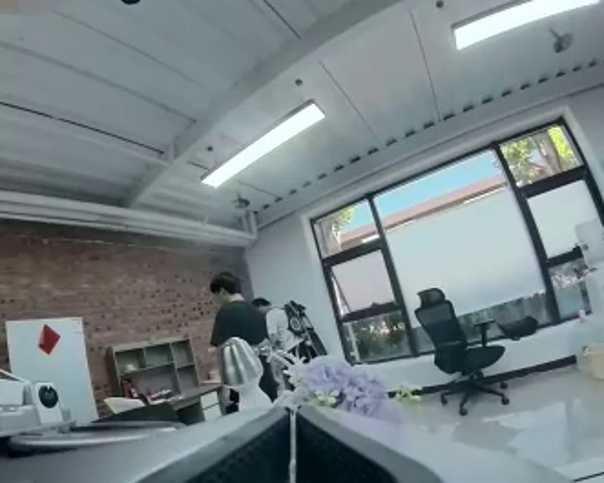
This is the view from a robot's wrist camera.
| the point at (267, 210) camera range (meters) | 4.04 |
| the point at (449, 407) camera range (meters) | 2.07 |
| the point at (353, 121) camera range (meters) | 2.64 |
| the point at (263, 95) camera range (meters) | 1.84 |
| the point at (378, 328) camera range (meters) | 3.33 |
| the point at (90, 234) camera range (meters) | 2.38 |
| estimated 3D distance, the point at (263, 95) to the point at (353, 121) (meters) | 1.12 |
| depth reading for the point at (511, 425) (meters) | 1.43 |
